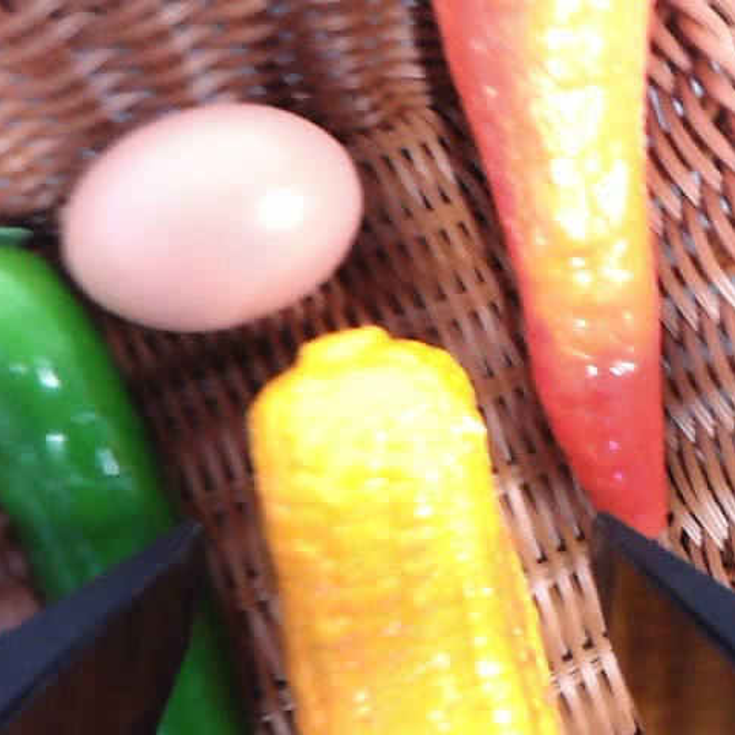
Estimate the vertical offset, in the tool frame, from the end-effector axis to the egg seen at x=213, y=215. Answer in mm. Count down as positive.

-52

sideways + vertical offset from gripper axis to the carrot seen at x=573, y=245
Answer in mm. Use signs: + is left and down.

(-31, -47)

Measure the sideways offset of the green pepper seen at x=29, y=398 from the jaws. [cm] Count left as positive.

7.1

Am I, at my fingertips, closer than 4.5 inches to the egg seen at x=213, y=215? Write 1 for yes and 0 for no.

1

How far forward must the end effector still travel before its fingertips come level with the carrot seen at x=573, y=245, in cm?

2.4

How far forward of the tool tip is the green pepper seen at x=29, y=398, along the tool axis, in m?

0.017

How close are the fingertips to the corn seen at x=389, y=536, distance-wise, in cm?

1.1

